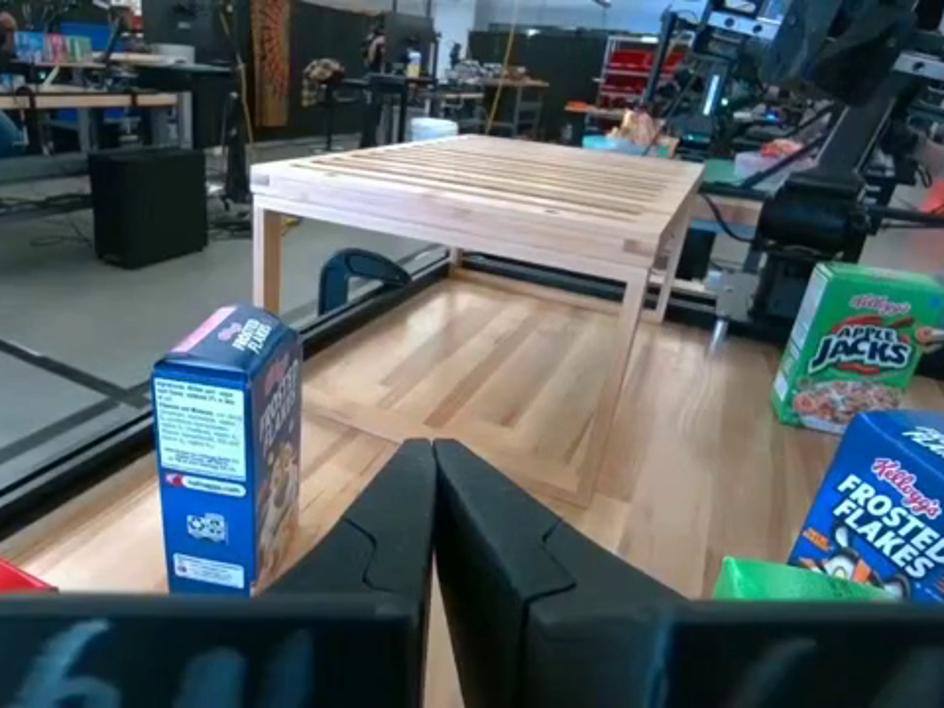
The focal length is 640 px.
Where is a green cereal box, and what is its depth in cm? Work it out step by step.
Pixel: (850, 360)
Edge pixels: (828, 431), (885, 270)
Size in the image = √((885 - 828)² + (431 - 270)²) = 171 px
Real size ≈ 12.6 cm
Depth = focal length · real size / size in the image = 640 · 12.6 / 171 = 47.2 cm
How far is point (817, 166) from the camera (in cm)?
61.9
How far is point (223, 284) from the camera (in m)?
3.290
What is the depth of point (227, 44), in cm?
424.2
